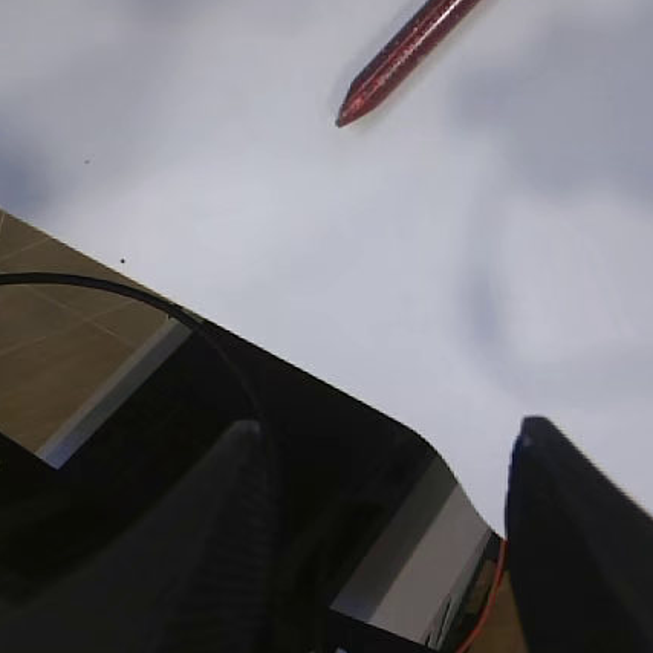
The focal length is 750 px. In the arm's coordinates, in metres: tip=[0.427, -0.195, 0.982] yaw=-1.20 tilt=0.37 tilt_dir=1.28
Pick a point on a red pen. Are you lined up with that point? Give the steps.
Red pen: pixel (435, 22)
Where the gripper would land: (513, 256)
Offset right in the picture ≈ -0.034 m
Offset up in the picture ≈ 0.089 m
Picture right, in the arm's axes = (cos(yaw), sin(yaw)) = (cos(-1.20), sin(-1.20)) = (0.362, -0.932)
Picture up, in the arm's axes = (-sin(yaw), cos(yaw)) = (0.932, 0.362)
Move = offset right · picture right + offset up · picture up = -0.034 · (0.362, -0.932) + 0.089 · (0.932, 0.362) = (0.071, 0.064) m
Target = tip + move = (0.427, -0.195) + (0.071, 0.064) = (0.498, -0.131) m
Distance to move = √(0.071² + 0.064²) = 0.096 m
Lined up (within 0.02 m)? 0.096 ≥ 0.02, so no
